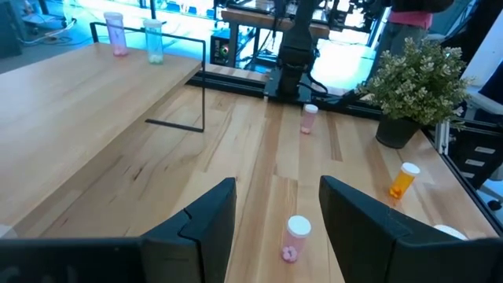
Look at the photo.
wrist view, how much up or down to line the jaws with the pink bottle at column 297, row 235?
(a) down by 5.3 in (b) up by 5.3 in
=> (a)
Determine the axial distance between the fingertips and the pink bottle at column 297, row 235.
(a) 5.2 in (b) 9.1 in
=> (a)
What left-right shift would put the TCP in line with the pink bottle at column 297, row 235?
(a) left by 1.5 in (b) right by 1.5 in
=> (b)
